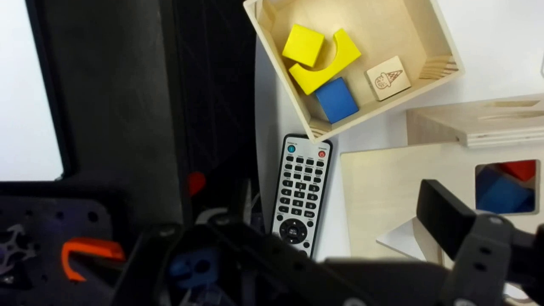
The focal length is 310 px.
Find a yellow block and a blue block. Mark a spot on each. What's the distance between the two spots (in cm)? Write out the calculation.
Yellow block: pixel (304, 45), depth ≈ 28.4 cm
Blue block: pixel (337, 100), depth ≈ 30.4 cm
Offset across the image ≈ 5.8 cm
Depth offset = 30.4 - 28.4 = 2.0 cm
Distance = sqrt(offset across the image^2 + depth offset^2) = sqrt(5.8^2 + 2.0^2) = 6.1 cm
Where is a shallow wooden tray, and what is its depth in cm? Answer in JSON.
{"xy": [406, 95], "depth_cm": 25.6}
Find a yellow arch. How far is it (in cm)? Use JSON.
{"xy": [325, 69], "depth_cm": 28.9}
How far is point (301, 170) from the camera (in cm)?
32.2
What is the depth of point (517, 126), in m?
0.183
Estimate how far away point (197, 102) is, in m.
1.164
